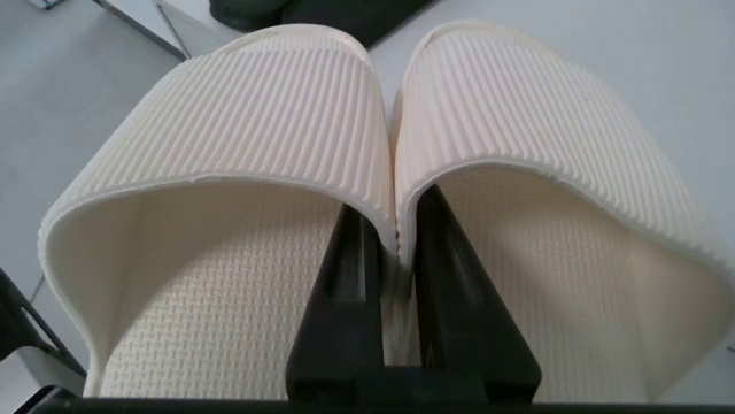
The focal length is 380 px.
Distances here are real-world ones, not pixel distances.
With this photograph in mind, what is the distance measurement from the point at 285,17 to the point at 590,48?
23.7cm

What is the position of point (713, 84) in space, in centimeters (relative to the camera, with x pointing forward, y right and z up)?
(25.5, 24.2, 8.4)

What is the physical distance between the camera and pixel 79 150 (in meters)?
1.334

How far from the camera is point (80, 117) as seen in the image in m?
1.395

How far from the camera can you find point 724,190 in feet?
0.714

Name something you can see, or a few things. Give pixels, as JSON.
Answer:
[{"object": "white slippers", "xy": [276, 127]}]

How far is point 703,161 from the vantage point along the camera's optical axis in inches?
8.95

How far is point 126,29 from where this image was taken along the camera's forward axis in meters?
1.579

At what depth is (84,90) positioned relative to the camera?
145.4 centimetres

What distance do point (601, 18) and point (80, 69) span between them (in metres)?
1.847

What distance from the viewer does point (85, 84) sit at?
1468mm

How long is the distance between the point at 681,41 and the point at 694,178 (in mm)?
124

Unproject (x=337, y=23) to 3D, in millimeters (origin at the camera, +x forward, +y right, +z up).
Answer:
(282, -20, 138)

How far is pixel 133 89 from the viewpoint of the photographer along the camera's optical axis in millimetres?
1425

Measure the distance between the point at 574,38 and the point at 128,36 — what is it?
1.812 meters
